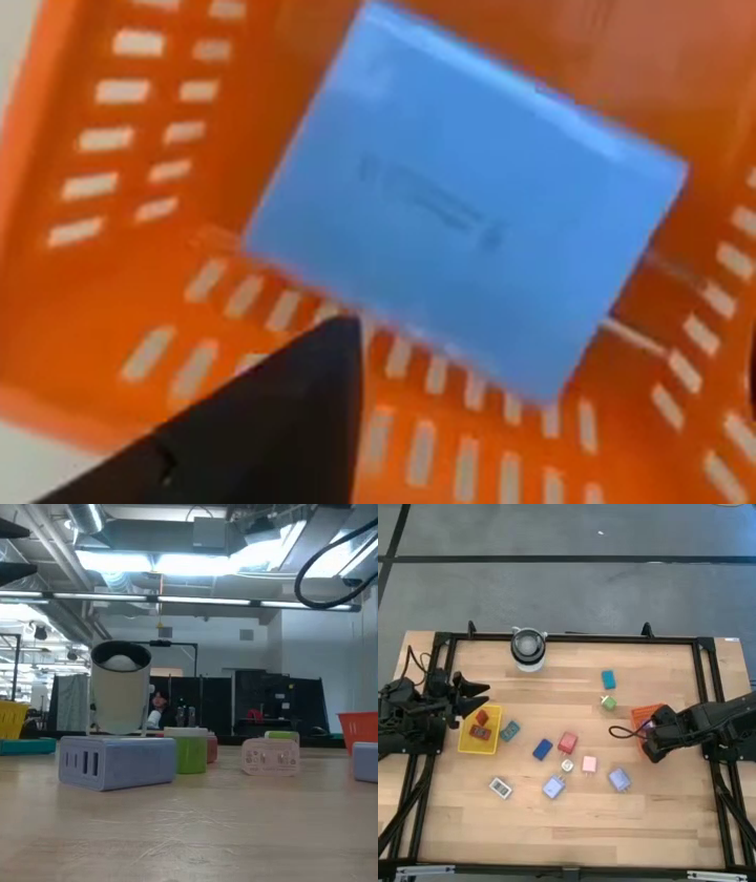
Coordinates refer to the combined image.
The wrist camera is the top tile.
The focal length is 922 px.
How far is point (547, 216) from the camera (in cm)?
12.9
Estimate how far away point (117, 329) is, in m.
0.12
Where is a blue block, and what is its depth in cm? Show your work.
Position in the image: (462, 199)
Endpoints: (304, 120), (621, 288)
Apparent size = √((621 − 304)² + (288 − 120)²) = 359 px
Actual size ≈ 5.0 cm
Distance from the camera = focal length × actual size / apparent size = 922 × 5.0 / 359 = 12.8 cm
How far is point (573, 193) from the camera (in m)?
0.13
